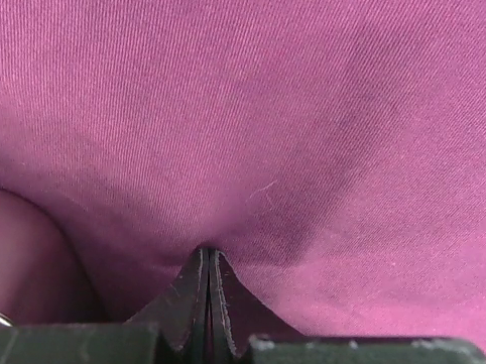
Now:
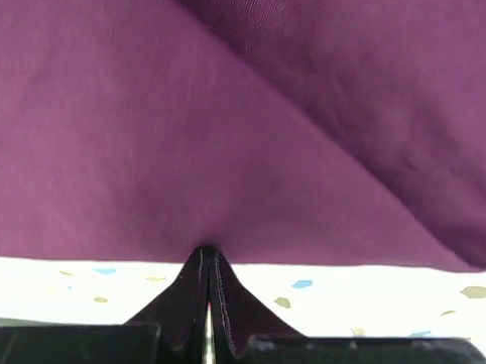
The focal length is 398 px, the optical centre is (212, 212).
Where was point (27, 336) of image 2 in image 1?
on the gripper
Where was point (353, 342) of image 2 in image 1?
on the gripper
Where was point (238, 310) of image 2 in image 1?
on the gripper
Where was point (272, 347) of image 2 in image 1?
on the gripper
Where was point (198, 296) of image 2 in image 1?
on the gripper
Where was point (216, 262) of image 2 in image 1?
on the gripper
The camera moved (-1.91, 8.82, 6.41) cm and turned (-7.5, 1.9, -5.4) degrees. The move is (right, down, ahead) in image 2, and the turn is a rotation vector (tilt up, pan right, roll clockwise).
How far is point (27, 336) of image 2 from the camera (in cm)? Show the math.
Match in image 1: it moves with the camera, so can't triangulate
Depth by eye ~ 3.3 cm
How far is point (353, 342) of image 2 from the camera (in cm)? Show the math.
Match in image 1: it moves with the camera, so can't triangulate
Depth by eye ~ 3.3 cm
